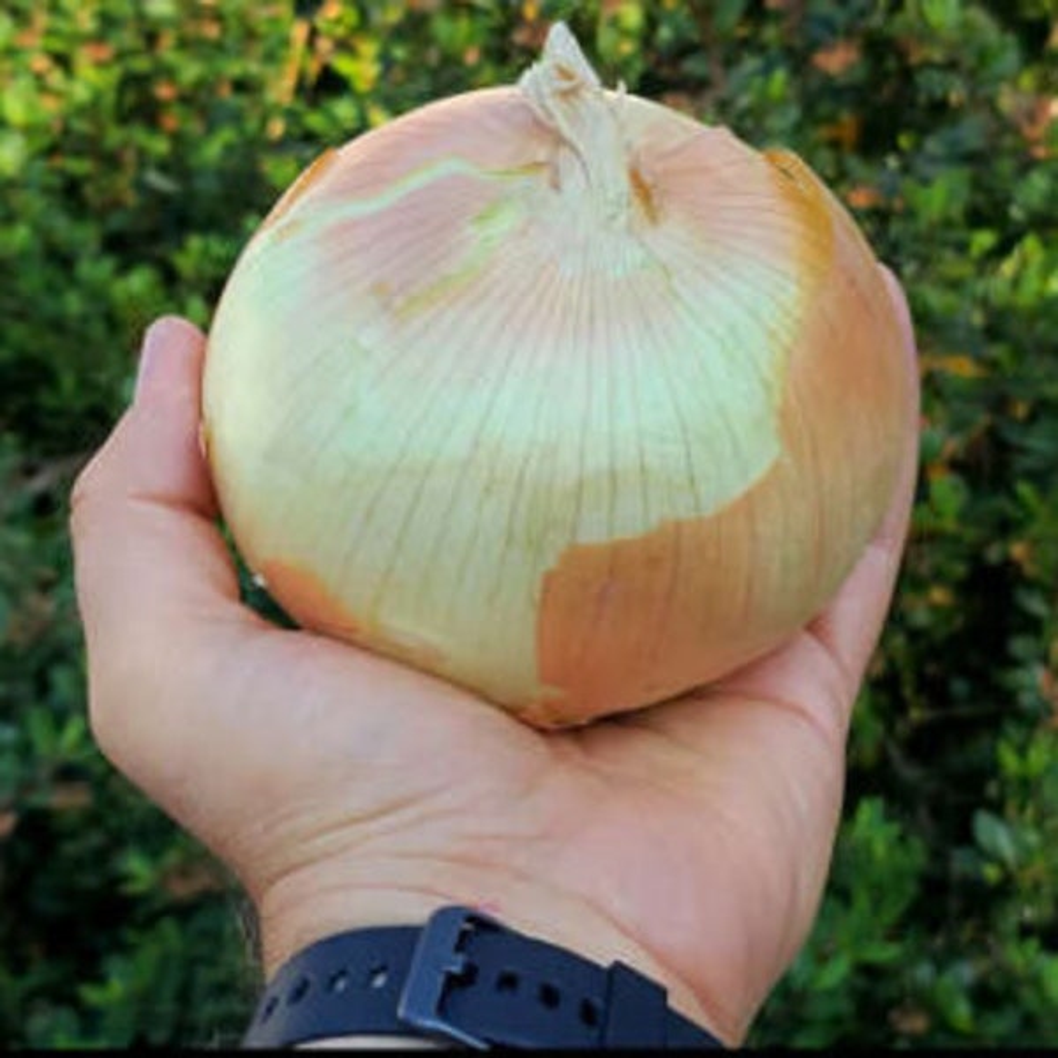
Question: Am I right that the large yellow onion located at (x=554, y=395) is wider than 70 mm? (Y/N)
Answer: Y

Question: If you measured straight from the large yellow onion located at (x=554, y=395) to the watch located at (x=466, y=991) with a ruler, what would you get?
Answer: 85 mm

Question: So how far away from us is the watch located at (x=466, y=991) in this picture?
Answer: 388 mm

